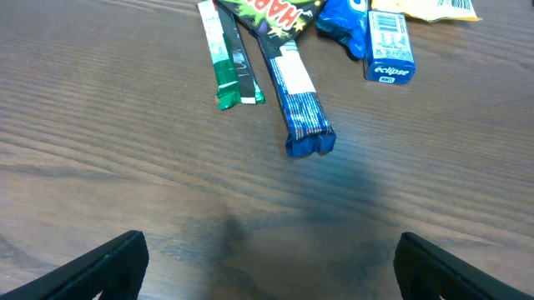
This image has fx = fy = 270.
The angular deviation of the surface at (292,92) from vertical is 89 degrees.
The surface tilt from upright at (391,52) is 90 degrees.
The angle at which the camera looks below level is 61 degrees.
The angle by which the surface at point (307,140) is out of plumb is 24 degrees.
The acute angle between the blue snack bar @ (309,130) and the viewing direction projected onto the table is 17 degrees.
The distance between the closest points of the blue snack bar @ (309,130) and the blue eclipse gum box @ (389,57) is 5.7 cm.
